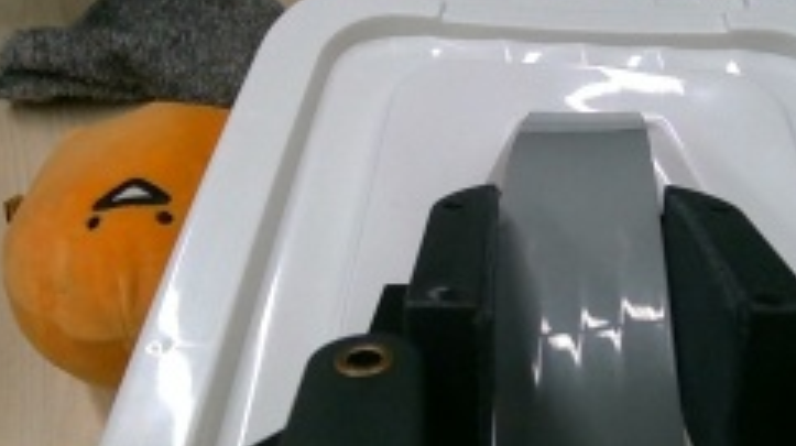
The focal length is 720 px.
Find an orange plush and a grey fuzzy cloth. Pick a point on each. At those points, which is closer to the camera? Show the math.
Orange plush: at (97, 216), depth ≈ 27.6 cm
Grey fuzzy cloth: at (160, 44), depth ≈ 44.6 cm
Comparison: 27.6 < 44.6
Closer to the camera: orange plush
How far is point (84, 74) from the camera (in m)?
0.43
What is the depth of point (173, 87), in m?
0.44
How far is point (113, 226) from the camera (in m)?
0.27
